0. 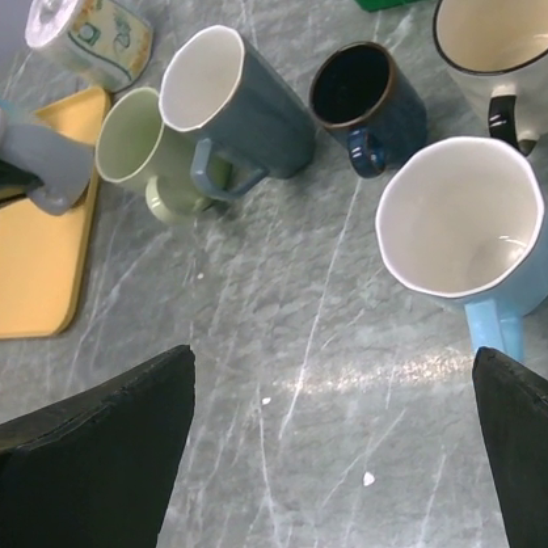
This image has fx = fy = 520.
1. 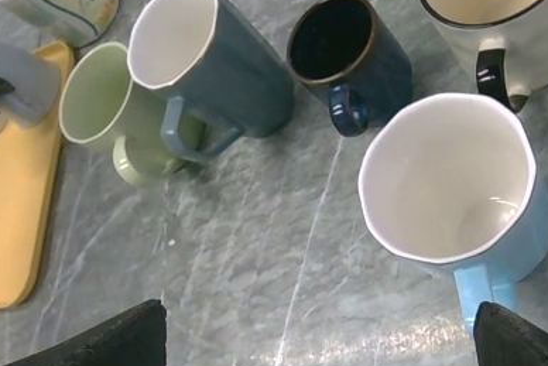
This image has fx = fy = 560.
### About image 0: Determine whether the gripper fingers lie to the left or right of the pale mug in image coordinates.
left

